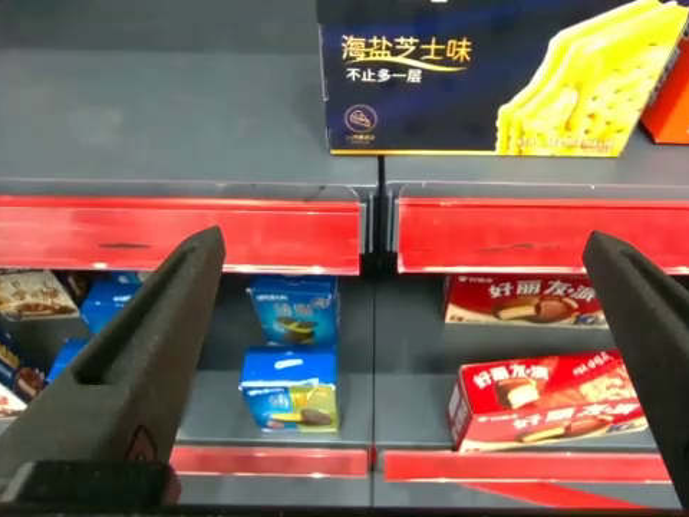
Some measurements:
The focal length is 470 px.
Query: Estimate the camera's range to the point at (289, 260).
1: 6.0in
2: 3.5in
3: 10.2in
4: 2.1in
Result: 3
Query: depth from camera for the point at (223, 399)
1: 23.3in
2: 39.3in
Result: 1
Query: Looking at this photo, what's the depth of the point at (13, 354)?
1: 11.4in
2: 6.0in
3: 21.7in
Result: 3
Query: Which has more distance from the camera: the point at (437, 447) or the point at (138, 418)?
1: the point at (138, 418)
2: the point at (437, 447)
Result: 2
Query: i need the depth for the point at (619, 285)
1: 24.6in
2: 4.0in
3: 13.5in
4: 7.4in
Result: 2
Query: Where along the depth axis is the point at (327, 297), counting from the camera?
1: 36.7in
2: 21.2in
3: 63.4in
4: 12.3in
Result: 2
